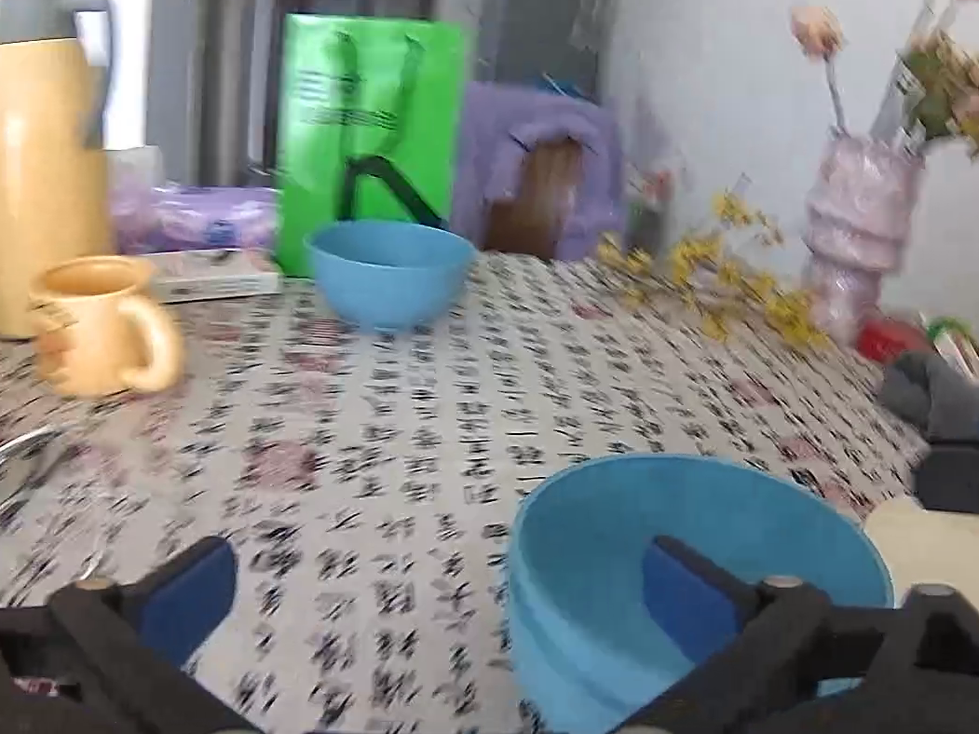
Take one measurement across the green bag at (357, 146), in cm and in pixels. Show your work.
Actual size: about 17.1 cm
Edges: (280, 144), (456, 150)
Size in the image = sqrt((456 - 280)^2 + (150 - 144)^2) = 176 px
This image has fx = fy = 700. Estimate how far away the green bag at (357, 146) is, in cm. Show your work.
Distance from the camera = focal length * actual size / size in the image = 700 * 17.1 / 176 = 68.0 cm
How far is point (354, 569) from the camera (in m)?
0.33
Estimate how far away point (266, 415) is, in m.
0.45
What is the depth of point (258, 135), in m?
4.59
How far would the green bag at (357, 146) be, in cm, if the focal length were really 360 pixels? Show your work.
Distance from the camera = focal length * actual size / size in the image = 360 * 17.1 / 176 = 35.0 cm
